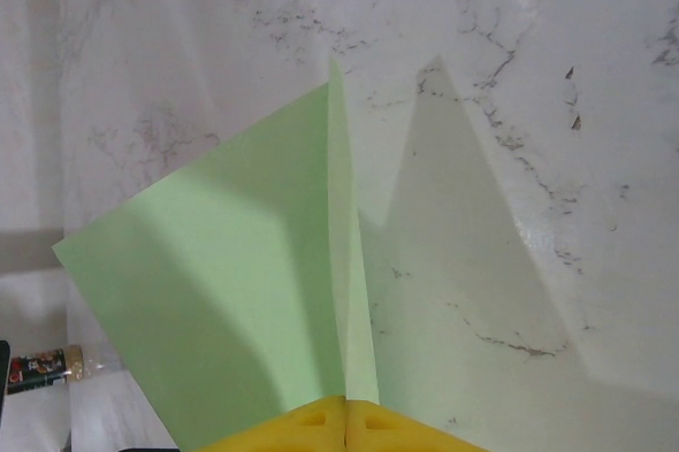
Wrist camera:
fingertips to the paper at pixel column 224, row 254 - 3.1 cm left, 2.2 cm up, 3.3 cm forward
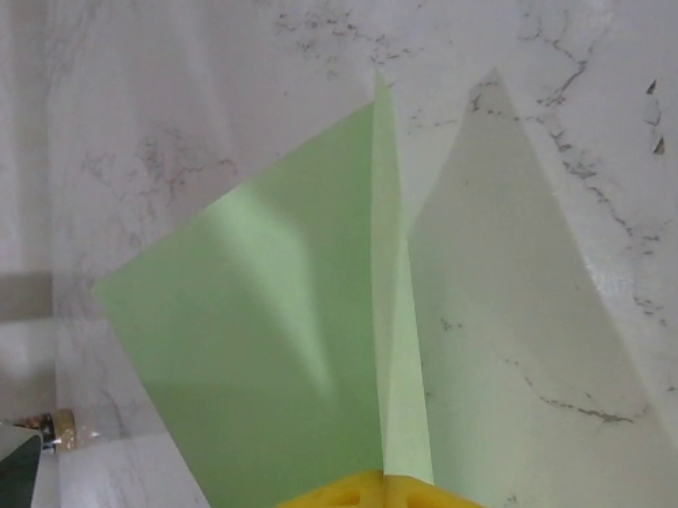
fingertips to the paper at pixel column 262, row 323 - 2.8 cm left, 1.5 cm up, 3.8 cm forward
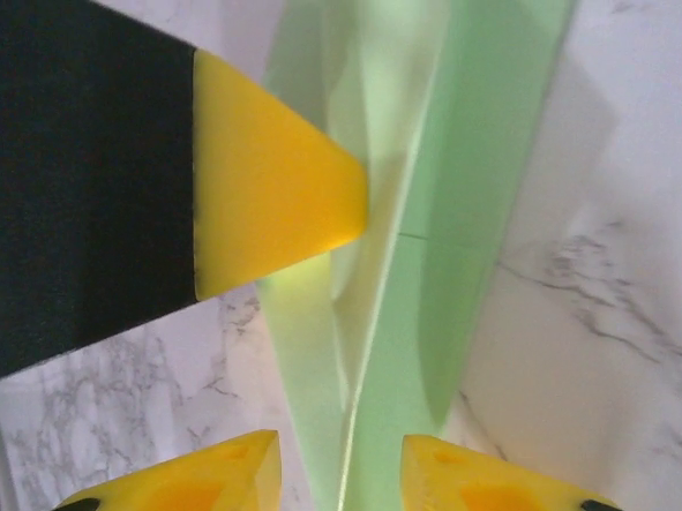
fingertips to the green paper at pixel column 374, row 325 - 0.8 cm right, 1.5 cm up, 2.7 cm forward
